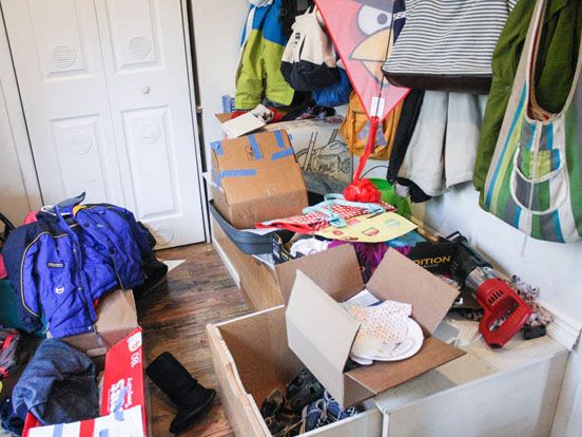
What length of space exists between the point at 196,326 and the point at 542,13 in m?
1.65

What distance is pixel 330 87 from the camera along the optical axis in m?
2.04

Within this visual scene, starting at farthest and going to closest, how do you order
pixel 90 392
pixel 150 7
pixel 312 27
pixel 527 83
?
pixel 150 7 → pixel 312 27 → pixel 90 392 → pixel 527 83

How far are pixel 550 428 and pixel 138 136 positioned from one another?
6.97 feet

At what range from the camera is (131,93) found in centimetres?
238

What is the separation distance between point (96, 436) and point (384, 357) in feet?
2.75

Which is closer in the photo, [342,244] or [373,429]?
[373,429]

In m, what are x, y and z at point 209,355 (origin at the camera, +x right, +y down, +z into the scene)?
(-0.32, 0.53, 1.88)

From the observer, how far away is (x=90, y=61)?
2.26m

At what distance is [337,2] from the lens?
65.1 inches

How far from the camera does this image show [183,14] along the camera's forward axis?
7.69 ft

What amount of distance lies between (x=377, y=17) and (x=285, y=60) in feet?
1.96

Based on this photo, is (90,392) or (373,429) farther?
(90,392)

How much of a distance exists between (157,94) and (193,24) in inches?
15.2

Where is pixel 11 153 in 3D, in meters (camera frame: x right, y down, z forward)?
(-1.35, -0.31, 2.28)

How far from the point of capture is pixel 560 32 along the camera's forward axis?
3.21 ft

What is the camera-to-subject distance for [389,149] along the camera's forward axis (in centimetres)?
171

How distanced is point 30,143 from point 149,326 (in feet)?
3.56

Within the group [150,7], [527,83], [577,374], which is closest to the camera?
[527,83]

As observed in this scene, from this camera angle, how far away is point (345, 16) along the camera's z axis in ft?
5.42

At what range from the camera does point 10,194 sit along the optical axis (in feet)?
7.70

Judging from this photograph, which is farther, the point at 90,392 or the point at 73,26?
the point at 73,26

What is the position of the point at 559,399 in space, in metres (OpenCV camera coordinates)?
(0.71, 0.48, 1.30)
